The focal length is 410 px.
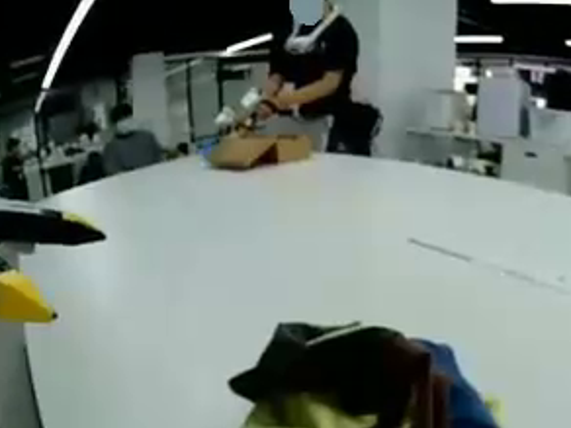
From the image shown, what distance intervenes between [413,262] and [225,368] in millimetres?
319

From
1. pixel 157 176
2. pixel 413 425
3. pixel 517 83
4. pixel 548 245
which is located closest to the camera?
pixel 413 425

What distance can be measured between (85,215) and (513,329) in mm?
1115

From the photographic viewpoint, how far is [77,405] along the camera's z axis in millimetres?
333

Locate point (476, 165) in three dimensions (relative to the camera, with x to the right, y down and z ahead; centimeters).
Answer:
(149.2, -44.4, 306.9)

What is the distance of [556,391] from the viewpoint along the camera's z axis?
26.7cm

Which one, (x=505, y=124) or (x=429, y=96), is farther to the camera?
(x=429, y=96)

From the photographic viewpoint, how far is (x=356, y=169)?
126.9cm

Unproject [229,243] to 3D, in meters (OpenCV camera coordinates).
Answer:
(-0.095, 0.048, 0.705)

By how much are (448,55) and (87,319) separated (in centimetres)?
350.9

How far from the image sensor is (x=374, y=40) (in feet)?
9.44

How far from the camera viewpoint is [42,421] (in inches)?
12.43

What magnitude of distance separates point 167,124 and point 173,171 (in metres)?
4.72

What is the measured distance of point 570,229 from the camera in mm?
653

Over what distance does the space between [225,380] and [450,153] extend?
328.3 centimetres

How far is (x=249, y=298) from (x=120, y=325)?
167 mm

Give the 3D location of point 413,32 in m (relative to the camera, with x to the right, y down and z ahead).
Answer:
(0.925, -1.508, 3.002)

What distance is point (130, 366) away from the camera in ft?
1.25

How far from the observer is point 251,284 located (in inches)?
20.99

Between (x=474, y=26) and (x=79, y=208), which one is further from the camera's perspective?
(x=474, y=26)

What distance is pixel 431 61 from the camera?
3.12 m

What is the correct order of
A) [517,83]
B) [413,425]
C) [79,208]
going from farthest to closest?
[517,83], [79,208], [413,425]

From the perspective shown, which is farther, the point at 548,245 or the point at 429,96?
the point at 429,96
